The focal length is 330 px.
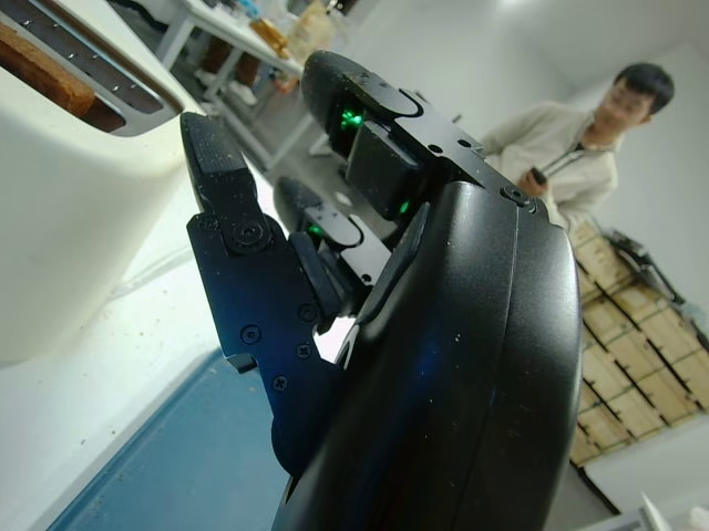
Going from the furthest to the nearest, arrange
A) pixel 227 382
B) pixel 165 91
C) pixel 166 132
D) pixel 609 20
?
pixel 609 20, pixel 227 382, pixel 165 91, pixel 166 132

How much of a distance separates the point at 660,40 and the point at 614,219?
4.487ft

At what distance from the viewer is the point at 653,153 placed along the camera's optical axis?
2.484m

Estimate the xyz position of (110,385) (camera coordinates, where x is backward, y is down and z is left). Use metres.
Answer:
(-0.219, 0.084, 0.154)

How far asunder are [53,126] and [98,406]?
0.176m

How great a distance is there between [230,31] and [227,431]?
114.9 centimetres

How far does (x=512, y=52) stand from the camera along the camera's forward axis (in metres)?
2.757

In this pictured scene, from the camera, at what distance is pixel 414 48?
9.867 ft

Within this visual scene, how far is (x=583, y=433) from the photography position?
264.7cm

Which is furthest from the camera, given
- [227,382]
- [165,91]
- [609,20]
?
[609,20]

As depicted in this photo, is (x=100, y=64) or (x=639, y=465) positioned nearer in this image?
(x=100, y=64)

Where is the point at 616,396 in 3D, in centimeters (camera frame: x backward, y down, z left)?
(-255.1, 106.6, -213.3)

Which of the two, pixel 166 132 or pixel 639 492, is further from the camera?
pixel 639 492

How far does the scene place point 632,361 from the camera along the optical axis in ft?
8.214

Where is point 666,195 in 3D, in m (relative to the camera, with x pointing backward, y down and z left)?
(-2.480, -0.492, -2.467)

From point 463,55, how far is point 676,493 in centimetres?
391.8

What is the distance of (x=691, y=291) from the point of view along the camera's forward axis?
8.150 feet

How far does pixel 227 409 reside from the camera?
263 millimetres

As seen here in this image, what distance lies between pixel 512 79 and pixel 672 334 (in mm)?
2345

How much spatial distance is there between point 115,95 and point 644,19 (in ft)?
12.102

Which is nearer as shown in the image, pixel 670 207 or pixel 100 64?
pixel 100 64

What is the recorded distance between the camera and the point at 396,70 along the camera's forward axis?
3099 mm

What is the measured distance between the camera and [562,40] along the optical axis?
262.0 cm
